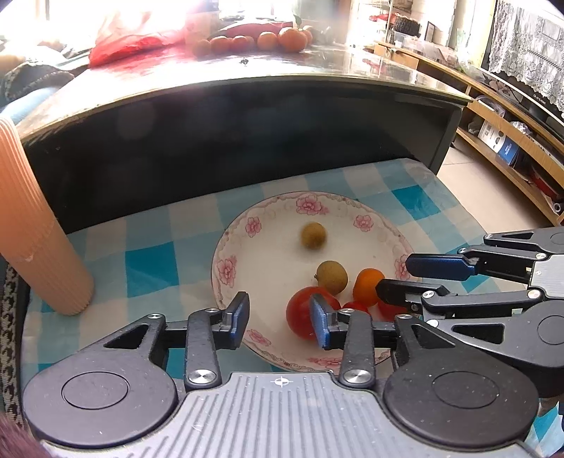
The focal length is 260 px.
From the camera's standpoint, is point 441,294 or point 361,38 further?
point 361,38

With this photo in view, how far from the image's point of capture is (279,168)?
0.315 meters

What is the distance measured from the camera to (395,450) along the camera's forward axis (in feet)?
0.109

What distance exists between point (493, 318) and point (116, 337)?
0.495 ft

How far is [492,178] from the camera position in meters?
0.988

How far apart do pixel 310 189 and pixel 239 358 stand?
212mm

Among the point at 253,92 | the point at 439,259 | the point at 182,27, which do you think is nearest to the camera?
the point at 439,259

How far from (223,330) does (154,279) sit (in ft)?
0.540

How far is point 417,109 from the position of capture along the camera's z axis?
1.017 feet

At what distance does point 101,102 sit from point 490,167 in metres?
1.576

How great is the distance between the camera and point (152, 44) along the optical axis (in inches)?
17.40

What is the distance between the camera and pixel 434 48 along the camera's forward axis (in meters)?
1.018

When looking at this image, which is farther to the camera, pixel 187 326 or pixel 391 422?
pixel 187 326

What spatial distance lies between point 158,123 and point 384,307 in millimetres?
254

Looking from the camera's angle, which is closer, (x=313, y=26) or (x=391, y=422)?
(x=391, y=422)

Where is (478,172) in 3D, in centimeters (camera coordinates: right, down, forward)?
(97.0, -32.5, 100.5)

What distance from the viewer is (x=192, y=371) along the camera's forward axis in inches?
2.38

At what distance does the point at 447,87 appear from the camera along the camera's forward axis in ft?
1.048

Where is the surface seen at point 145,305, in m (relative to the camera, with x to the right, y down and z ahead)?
(-0.125, 0.063, 0.214)

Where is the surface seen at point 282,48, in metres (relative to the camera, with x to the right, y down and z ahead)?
(0.002, -0.290, 0.327)

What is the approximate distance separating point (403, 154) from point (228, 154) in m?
0.276

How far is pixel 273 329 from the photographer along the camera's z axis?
0.202 meters

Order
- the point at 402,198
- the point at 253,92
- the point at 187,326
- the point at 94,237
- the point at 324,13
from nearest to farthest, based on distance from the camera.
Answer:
the point at 187,326 → the point at 253,92 → the point at 94,237 → the point at 402,198 → the point at 324,13
